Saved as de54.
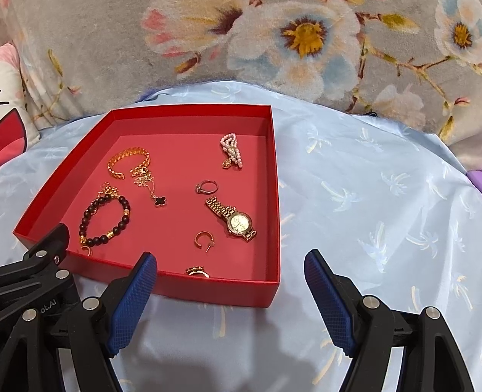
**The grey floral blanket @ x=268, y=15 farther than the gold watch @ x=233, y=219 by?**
6.3 cm

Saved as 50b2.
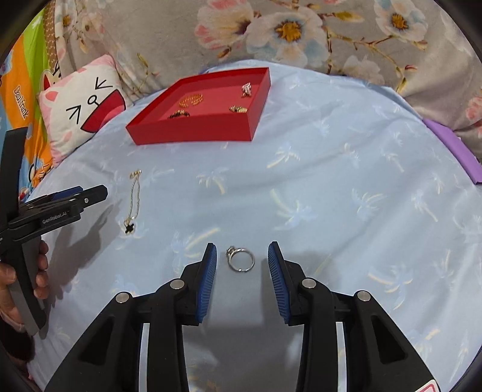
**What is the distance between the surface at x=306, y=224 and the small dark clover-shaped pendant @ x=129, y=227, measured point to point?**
18.7 cm

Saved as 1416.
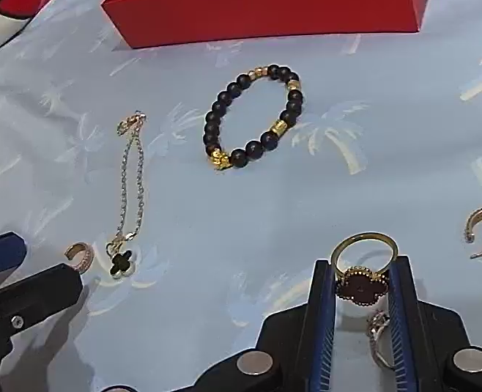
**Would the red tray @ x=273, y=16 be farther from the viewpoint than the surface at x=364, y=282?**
Yes

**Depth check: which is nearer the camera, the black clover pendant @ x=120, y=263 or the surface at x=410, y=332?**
The surface at x=410, y=332

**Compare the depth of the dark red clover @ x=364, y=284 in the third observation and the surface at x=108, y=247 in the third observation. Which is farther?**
The surface at x=108, y=247 in the third observation

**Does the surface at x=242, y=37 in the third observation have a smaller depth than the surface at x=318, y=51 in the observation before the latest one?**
Yes

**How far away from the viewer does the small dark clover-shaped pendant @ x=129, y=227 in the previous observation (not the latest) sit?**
18.3 cm

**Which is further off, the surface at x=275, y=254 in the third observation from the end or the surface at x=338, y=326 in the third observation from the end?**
The surface at x=275, y=254 in the third observation from the end

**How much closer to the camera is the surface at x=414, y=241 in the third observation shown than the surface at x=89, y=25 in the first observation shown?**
11.8 cm

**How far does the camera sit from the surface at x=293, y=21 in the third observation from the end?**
27.5 cm

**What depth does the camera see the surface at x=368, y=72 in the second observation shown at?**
32.9 cm

